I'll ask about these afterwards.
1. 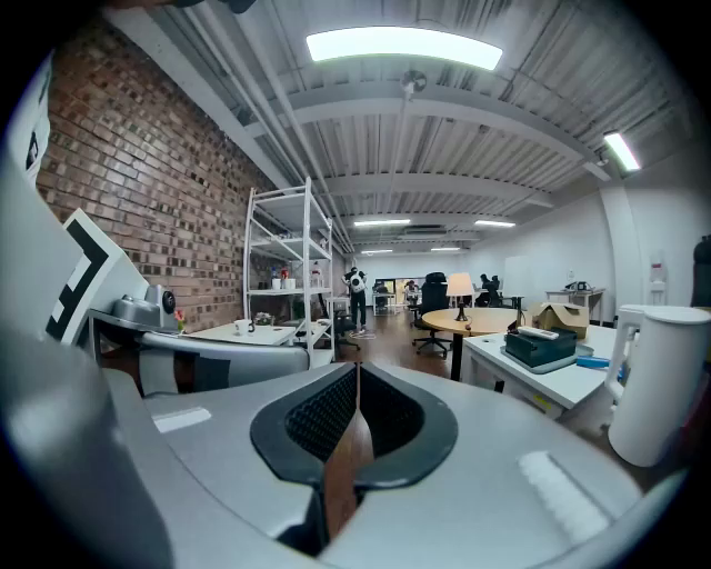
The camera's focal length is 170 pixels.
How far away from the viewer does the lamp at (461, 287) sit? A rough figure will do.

1.1 m

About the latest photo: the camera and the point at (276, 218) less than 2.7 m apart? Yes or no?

yes

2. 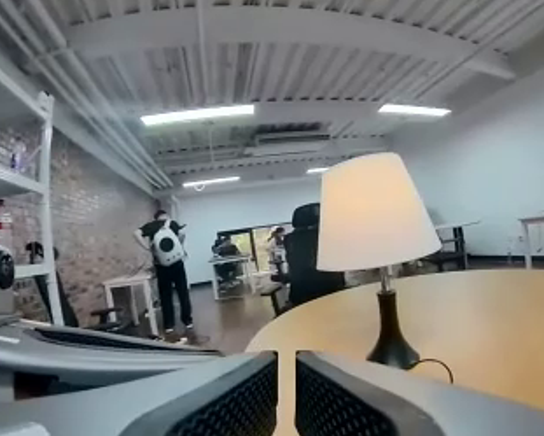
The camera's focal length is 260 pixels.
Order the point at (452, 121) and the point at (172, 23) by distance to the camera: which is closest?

the point at (172, 23)

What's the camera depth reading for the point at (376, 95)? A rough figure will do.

3.9 m

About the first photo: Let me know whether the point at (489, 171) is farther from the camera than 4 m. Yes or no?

no

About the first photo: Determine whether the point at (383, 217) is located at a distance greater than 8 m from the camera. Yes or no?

no

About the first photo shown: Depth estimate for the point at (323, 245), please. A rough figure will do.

2.1 m

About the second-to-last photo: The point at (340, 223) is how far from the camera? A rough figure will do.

3.9 m

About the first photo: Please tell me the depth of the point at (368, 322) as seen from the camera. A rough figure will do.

4.6 m

